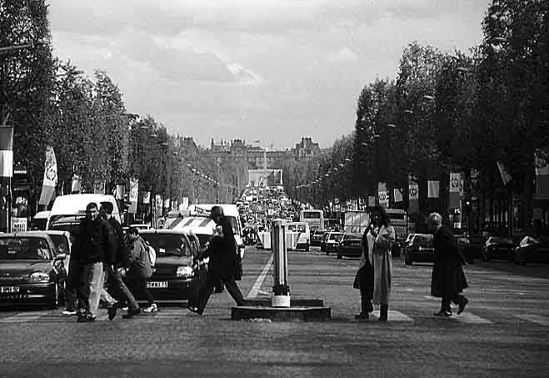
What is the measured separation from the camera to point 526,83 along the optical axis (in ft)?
176

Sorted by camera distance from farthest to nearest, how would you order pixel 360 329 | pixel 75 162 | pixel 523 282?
pixel 75 162 > pixel 523 282 > pixel 360 329

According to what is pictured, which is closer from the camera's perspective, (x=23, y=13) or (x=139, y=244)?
(x=139, y=244)

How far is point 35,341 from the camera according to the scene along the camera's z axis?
56.5 ft

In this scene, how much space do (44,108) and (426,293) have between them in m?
29.8

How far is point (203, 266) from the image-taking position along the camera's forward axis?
25750 mm

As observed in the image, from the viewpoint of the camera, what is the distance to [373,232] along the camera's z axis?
21141 millimetres

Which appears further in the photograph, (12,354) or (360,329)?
(360,329)

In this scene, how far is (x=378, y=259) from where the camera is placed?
827 inches

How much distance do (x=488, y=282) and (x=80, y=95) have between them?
43.3 m

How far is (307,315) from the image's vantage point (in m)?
21.3

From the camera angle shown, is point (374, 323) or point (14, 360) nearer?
point (14, 360)

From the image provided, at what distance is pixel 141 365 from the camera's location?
14078 mm

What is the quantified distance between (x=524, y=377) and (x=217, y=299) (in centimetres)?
1516

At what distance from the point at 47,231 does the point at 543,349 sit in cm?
1539

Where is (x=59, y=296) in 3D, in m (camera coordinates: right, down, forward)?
(-4.49, 2.24, 26.22)

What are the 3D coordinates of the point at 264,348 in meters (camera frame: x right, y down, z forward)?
(-0.13, 2.04, 16.14)

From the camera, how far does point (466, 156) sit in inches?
2933

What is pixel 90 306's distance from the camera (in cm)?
2106

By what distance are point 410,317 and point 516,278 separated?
2173 centimetres

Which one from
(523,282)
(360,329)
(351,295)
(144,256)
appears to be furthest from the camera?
(523,282)

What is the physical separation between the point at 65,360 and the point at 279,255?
23.9ft

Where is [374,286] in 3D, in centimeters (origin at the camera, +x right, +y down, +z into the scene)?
(168, 164, 2111)
